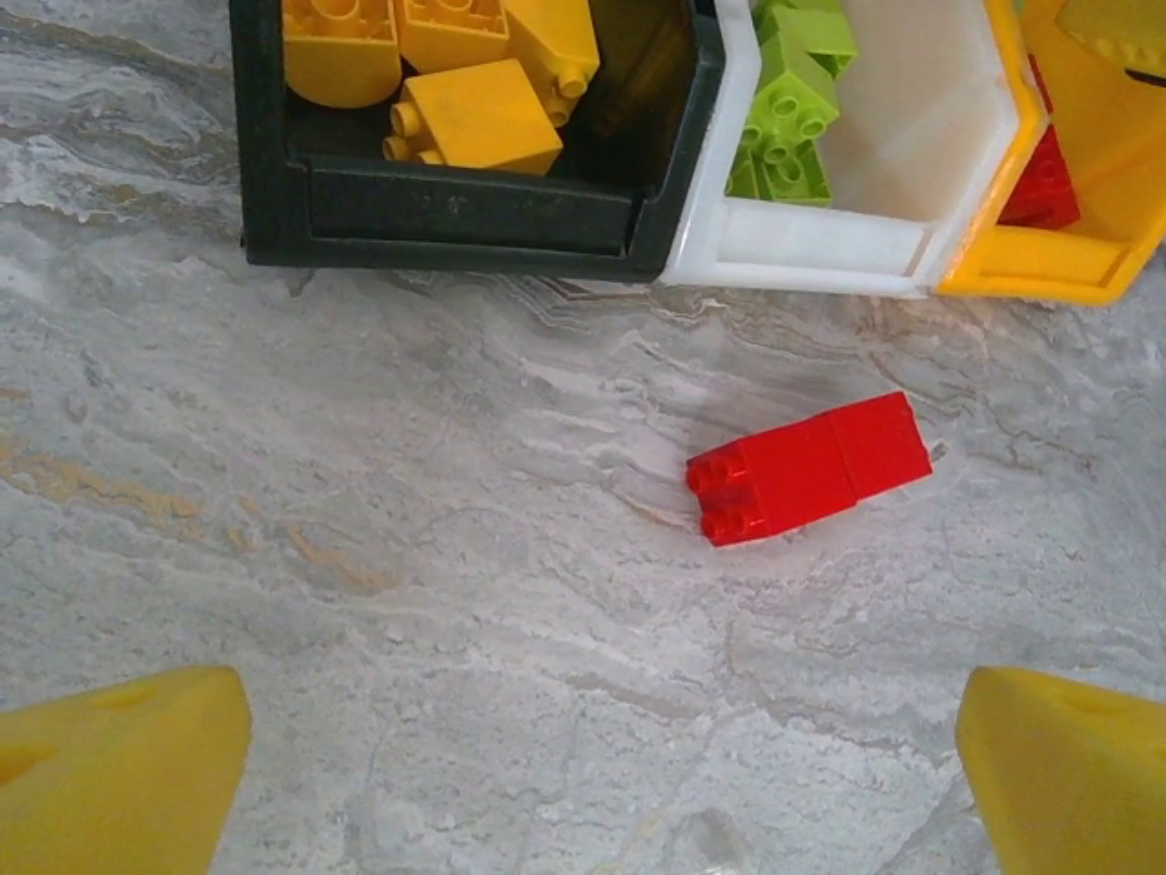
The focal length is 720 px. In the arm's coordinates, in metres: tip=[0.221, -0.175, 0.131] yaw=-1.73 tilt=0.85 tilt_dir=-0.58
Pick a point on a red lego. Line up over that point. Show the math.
Red lego: pixel (809, 469)
Going straight down, the gripper lands at: (422, 686)
Error right in the picture ≈ 0.112 m
Error up in the picture ≈ 0.067 m
Picture right, in the arm's axes = (cos(yaw), sin(yaw)) = (cos(-1.73), sin(-1.73)) = (-0.159, -0.987)
Picture up, in the arm's axes = (-sin(yaw), cos(yaw)) = (0.987, -0.159)
Move = error right × picture right + error up × picture up = 0.112 × (-0.159, -0.987) + 0.067 × (0.987, -0.159) = (0.048, -0.121) m
Goal = tip + move = (0.221, -0.175) + (0.048, -0.121) = (0.269, -0.296) m
Distance to move = √(0.048² + (-0.121)²) = 0.130 m
Lined up to begin with (within 0.02 m)? 0.130 ≥ 0.02, so no
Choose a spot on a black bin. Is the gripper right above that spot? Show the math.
Black bin: pixel (456, 210)
Going straight down, the gripper lands at: (422, 686)
Error right in the picture ≈ -0.009 m (measured parallel to the ground, though from here the point appears right of the landing spot)
Error up in the picture ≈ 0.123 m
Picture right, in the arm's axes = (cos(yaw), sin(yaw)) = (cos(-1.73), sin(-1.73)) = (-0.159, -0.987)
Picture up, in the arm's axes = (-sin(yaw), cos(yaw)) = (0.987, -0.159)
Move = error right × picture right + error up × picture up = -0.009 × (-0.159, -0.987) + 0.123 × (0.987, -0.159) = (0.123, -0.011) m
Goal = tip + move = (0.221, -0.175) + (0.123, -0.011) = (0.344, -0.186) m
Distance to move = √(0.123² + (-0.011)²) = 0.123 m
Lined up (within 0.02 m)? 0.123 ≥ 0.02, so no
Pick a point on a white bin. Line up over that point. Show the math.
White bin: pixel (911, 183)
Going straight down, the gripper lands at: (422, 686)
Error right in the picture ≈ 0.162 m
Error up in the picture ≈ 0.181 m
Picture right, in the arm's axes = (cos(yaw), sin(yaw)) = (cos(-1.73), sin(-1.73)) = (-0.159, -0.987)
Picture up, in the arm's axes = (-sin(yaw), cos(yaw)) = (0.987, -0.159)
Move = error right × picture right + error up × picture up = 0.162 × (-0.159, -0.987) + 0.181 × (0.987, -0.159) = (0.153, -0.189) m
Goal = tip + move = (0.221, -0.175) + (0.153, -0.189) = (0.374, -0.364) m
Distance to move = √(0.153² + (-0.189)²) = 0.243 m
Lined up to begin with (within 0.02 m)? 0.243 ≥ 0.02, so no
